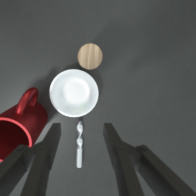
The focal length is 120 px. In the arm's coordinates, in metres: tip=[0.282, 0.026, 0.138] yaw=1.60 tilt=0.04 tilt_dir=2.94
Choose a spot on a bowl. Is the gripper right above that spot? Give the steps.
Bowl: at (74, 93)
Spot straight below the gripper: (81, 100)
Offset right in the picture ≈ -0.014 m
Offset up in the picture ≈ 0.013 m
Picture right, in the arm's axes = (cos(yaw), sin(yaw)) = (cos(1.60), sin(1.60)) = (-0.029, 1.000)
Picture up, in the arm's axes = (-sin(yaw), cos(yaw)) = (-1.000, -0.029)
Move = offset right × picture right + offset up × picture up = -0.014 × (-0.029, 1.000) + 0.013 × (-1.000, -0.029) = (-0.013, -0.014) m
Target = tip + move = (0.282, 0.026) + (-0.013, -0.014) = (0.269, 0.012) m
Distance to move = √((-0.013)² + (-0.014)²) = 0.019 m
Lined up (within 0.02 m)? 0.019 < 0.02, so yes
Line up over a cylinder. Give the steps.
Cylinder: at (90, 56)
Spot straight below the gripper: (81, 100)
Offset right in the picture ≈ 0.009 m
Offset up in the picture ≈ 0.070 m
Picture right, in the arm's axes = (cos(yaw), sin(yaw)) = (cos(1.60), sin(1.60)) = (-0.029, 1.000)
Picture up, in the arm's axes = (-sin(yaw), cos(yaw)) = (-1.000, -0.029)
Move = offset right × picture right + offset up × picture up = 0.009 × (-0.029, 1.000) + 0.070 × (-1.000, -0.029) = (-0.070, 0.007) m
Target = tip + move = (0.282, 0.026) + (-0.070, 0.007) = (0.212, 0.033) m
Distance to move = √((-0.070)² + 0.007²) = 0.070 m
Lined up to begin with (within 0.02 m)? 0.070 ≥ 0.02, so no
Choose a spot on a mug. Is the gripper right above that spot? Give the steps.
Mug: at (10, 133)
Spot straight below the gripper: (81, 100)
Offset right in the picture ≈ -0.122 m
Offset up in the picture ≈ -0.049 m
Picture right, in the arm's axes = (cos(yaw), sin(yaw)) = (cos(1.60), sin(1.60)) = (-0.029, 1.000)
Picture up, in the arm's axes = (-sin(yaw), cos(yaw)) = (-1.000, -0.029)
Move = offset right × picture right + offset up × picture up = -0.122 × (-0.029, 1.000) + (-0.049) × (-1.000, -0.029) = (0.053, -0.121) m
Target = tip + move = (0.282, 0.026) + (0.053, -0.121) = (0.335, -0.095) m
Distance to move = √(0.053² + (-0.121)²) = 0.132 m
Lined up (within 0.02 m)? 0.132 ≥ 0.02, so no
